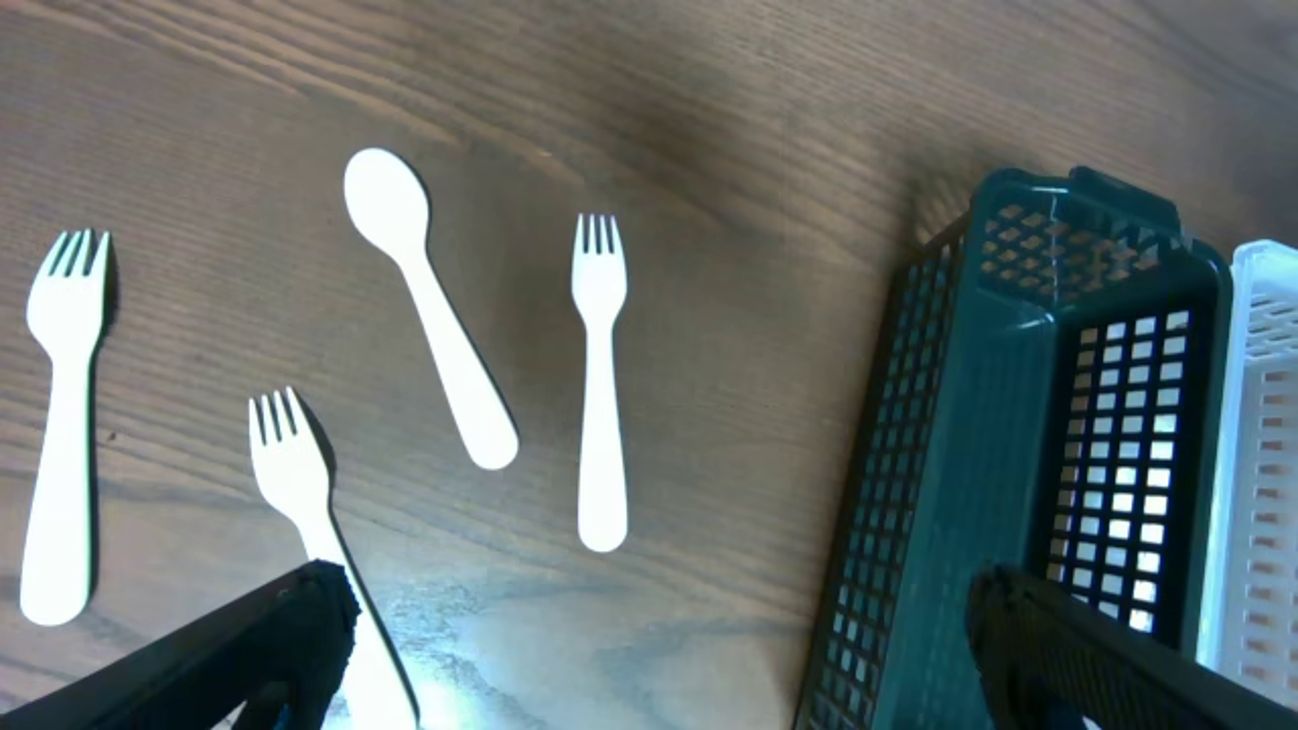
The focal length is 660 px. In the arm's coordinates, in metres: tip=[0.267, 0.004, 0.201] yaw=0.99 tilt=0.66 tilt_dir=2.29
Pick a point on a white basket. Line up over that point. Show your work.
White basket: at (1250, 580)
Going straight down, the gripper lands at: (555, 517)
Offset right in the picture ≈ 0.369 m
Offset up in the picture ≈ -0.033 m
Picture right, in the arm's axes = (cos(yaw), sin(yaw)) = (cos(0.99), sin(0.99)) = (0.549, 0.836)
Picture up, in the arm's axes = (-sin(yaw), cos(yaw)) = (-0.836, 0.549)
Move = offset right × picture right + offset up × picture up = 0.369 × (0.549, 0.836) + (-0.033) × (-0.836, 0.549) = (0.230, 0.290) m
Goal = tip + move = (0.267, 0.004) + (0.230, 0.290) = (0.497, 0.294) m
Length of the move = √(0.230² + 0.290²) = 0.370 m
Lined up before moving (within 0.02 m)? 0.370 ≥ 0.02, so no
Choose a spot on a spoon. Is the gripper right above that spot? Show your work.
Spoon: at (386, 193)
Going straight down, the gripper lands at: (555, 517)
Offset right in the picture ≈ -0.084 m
Offset up in the picture ≈ 0.147 m
Picture right, in the arm's axes = (cos(yaw), sin(yaw)) = (cos(0.99), sin(0.99)) = (0.549, 0.836)
Picture up, in the arm's axes = (-sin(yaw), cos(yaw)) = (-0.836, 0.549)
Move = offset right × picture right + offset up × picture up = -0.084 × (0.549, 0.836) + 0.147 × (-0.836, 0.549) = (-0.169, 0.010) m
Goal = tip + move = (0.267, 0.004) + (-0.169, 0.010) = (0.098, 0.014) m
Length of the move = √((-0.169)² + 0.010²) = 0.169 m
Lined up (within 0.02 m)? 0.169 ≥ 0.02, so no
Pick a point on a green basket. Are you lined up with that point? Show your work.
Green basket: at (1039, 434)
Going straight down, the gripper lands at: (555, 517)
Offset right in the picture ≈ 0.254 m
Offset up in the picture ≈ 0.043 m
Picture right, in the arm's axes = (cos(yaw), sin(yaw)) = (cos(0.99), sin(0.99)) = (0.549, 0.836)
Picture up, in the arm's axes = (-sin(yaw), cos(yaw)) = (-0.836, 0.549)
Move = offset right × picture right + offset up × picture up = 0.254 × (0.549, 0.836) + 0.043 × (-0.836, 0.549) = (0.103, 0.236) m
Goal = tip + move = (0.267, 0.004) + (0.103, 0.236) = (0.370, 0.240) m
Length of the move = √(0.103² + 0.236²) = 0.257 m
Lined up (within 0.02 m)? 0.257 ≥ 0.02, so no
